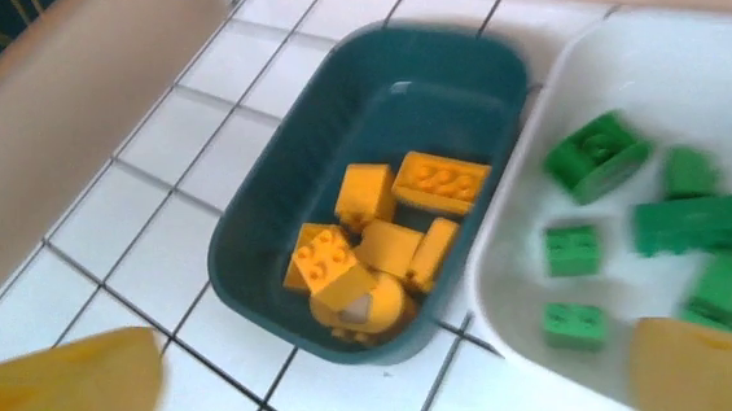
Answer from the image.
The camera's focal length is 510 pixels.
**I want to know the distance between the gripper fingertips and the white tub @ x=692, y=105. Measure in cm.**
33.7 centimeters

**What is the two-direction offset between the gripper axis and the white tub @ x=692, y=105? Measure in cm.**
21.0 centimeters right; 4.7 centimeters down

